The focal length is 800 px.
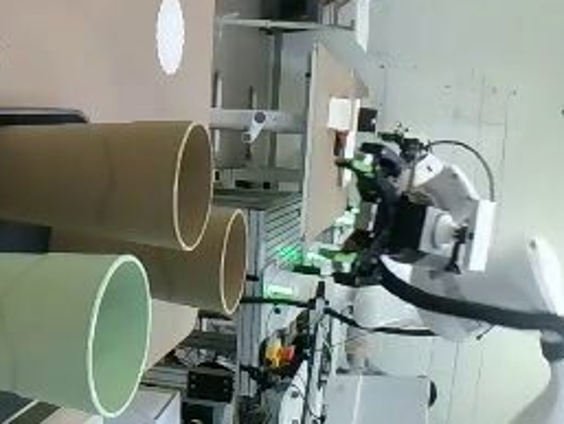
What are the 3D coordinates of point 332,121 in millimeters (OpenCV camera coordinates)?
(167, -297, 2602)

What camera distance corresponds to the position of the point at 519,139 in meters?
4.832

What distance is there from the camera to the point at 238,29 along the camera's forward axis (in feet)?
14.162

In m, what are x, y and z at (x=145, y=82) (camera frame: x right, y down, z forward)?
(-0.148, -0.146, 0.868)

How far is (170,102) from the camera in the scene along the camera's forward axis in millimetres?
955

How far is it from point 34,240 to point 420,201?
16.75 inches

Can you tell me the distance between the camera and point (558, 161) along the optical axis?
483.4cm

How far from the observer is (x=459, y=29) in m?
4.787

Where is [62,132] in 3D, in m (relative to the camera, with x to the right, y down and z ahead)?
(-0.141, -0.053, 0.503)

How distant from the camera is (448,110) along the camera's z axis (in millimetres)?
4831

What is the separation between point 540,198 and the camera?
15.916ft

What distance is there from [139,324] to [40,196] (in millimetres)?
120

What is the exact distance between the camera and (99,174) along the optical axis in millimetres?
483

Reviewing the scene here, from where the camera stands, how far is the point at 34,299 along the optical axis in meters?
0.372
